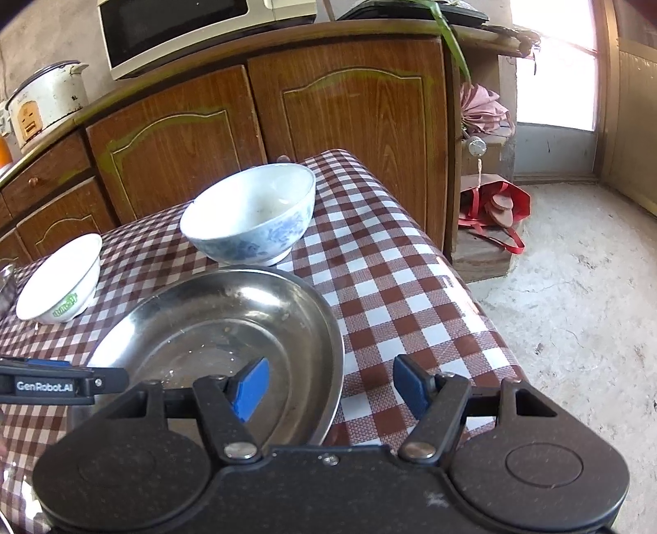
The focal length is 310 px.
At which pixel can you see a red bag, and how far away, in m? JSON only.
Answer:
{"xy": [497, 205], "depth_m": 0.820}

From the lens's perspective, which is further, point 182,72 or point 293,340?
point 182,72

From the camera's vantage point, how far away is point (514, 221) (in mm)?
842

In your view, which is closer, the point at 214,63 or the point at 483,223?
the point at 214,63

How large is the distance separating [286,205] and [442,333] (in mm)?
202

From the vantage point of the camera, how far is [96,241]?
0.300m

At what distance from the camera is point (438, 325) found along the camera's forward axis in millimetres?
193

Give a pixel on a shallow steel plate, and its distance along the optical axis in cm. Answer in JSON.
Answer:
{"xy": [230, 311], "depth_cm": 23.4}

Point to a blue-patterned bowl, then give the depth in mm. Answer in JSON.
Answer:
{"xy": [250, 214], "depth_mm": 317}

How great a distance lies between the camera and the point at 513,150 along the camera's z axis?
3.497ft

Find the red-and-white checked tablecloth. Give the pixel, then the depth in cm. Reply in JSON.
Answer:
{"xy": [390, 267], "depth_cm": 24.5}

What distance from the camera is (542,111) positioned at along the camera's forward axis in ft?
3.637

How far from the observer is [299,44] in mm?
415

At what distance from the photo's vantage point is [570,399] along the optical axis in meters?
0.510

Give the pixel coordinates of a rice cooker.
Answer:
[44,98]

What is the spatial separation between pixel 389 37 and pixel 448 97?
0.591 feet

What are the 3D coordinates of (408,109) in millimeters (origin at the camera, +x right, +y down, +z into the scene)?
(156, -350, 512)

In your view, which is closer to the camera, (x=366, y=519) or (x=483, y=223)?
(x=366, y=519)

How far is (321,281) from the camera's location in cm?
25.3

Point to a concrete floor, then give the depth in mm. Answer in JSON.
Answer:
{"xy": [575, 308], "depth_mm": 694}

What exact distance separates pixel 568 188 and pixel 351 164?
1552mm

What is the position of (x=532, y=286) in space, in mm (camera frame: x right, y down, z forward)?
(630, -4, 796)

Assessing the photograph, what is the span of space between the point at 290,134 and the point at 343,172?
19.4 cm
